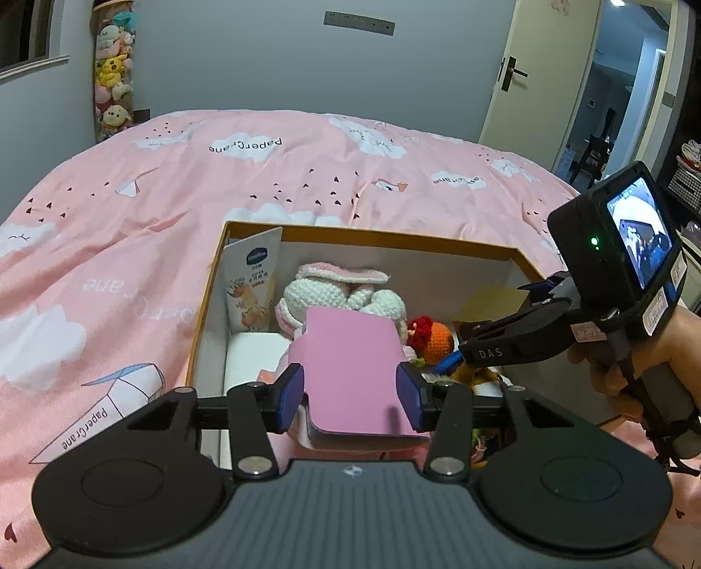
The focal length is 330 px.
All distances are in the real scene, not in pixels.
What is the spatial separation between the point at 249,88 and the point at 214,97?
0.762ft

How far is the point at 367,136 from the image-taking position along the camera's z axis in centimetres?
85.0

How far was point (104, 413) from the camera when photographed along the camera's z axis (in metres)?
0.18

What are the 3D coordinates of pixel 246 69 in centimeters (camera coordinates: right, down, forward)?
(-64.6, -135.7, 156.6)

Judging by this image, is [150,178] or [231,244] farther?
[150,178]

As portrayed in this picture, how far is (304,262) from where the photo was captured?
11.26 inches

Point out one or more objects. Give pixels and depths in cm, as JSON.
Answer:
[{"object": "pink case", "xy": [351, 350], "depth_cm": 21.0}, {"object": "box", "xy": [373, 239], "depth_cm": 28.7}]

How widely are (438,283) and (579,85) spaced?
2658 mm

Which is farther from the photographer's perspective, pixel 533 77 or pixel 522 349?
pixel 533 77

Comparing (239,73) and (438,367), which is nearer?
(438,367)

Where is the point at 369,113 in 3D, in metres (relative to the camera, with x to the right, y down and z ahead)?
(0.112, -1.150, 1.865)

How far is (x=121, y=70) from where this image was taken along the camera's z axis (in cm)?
122.6

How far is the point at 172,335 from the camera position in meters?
0.26

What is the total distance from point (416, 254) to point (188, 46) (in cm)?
209.9

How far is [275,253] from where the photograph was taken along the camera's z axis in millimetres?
271

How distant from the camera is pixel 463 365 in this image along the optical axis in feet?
0.80

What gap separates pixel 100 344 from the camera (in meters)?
0.21

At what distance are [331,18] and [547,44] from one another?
148.1cm
